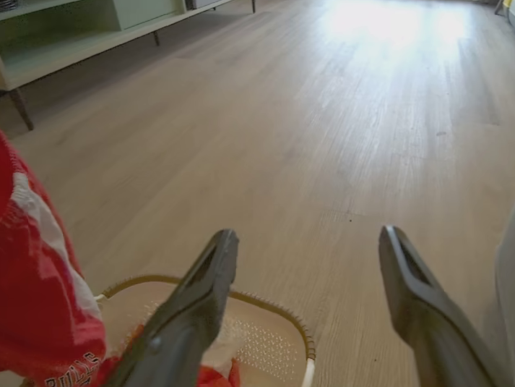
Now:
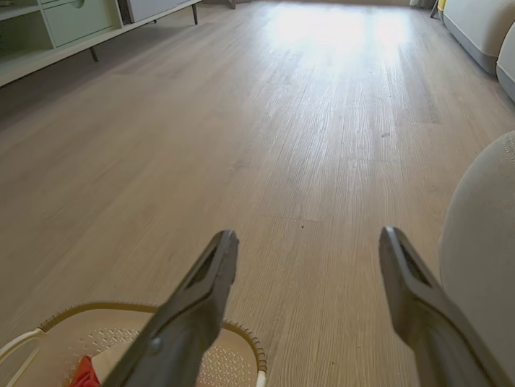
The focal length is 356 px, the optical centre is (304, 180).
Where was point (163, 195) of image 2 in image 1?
[216, 178]
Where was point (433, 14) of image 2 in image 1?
[497, 10]
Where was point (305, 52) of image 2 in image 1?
[361, 44]
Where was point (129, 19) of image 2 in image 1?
[192, 5]
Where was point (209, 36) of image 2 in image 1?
[266, 25]
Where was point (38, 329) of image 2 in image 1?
[102, 295]
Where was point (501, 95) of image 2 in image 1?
out of view
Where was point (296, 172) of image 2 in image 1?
[346, 165]
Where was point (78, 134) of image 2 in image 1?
[139, 113]
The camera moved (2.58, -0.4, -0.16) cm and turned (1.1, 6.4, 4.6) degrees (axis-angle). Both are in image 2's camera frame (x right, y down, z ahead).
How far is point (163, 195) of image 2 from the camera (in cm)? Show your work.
Match in image 1: (216, 178)
Lens distortion: small
With the camera's turn undone = (216, 178) rotated by (-1.1, -6.4, -4.6) degrees = (173, 194)
Parallax in x = 173 - 163 = 10 px
Pixels from centre = 173 - 304 = -131 px
Depth = (focal length * move right - pixels from centre * move ahead) / parallax = (356 * 2.58 - (-131) * (-0.16)) / 10 = (918.48 - 20.96) / 10 = 897.52 / 10 = 89.8 cm
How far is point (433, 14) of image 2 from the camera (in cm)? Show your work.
Match in image 1: (497, 10)
Lens distortion: small
With the camera's turn undone = (497, 10) rotated by (-1.1, -6.4, -4.6) degrees = (434, 14)
Parallax in x = 434 - 433 = 1 px, too small to triangulate
Depth by eye: about 286.7 cm
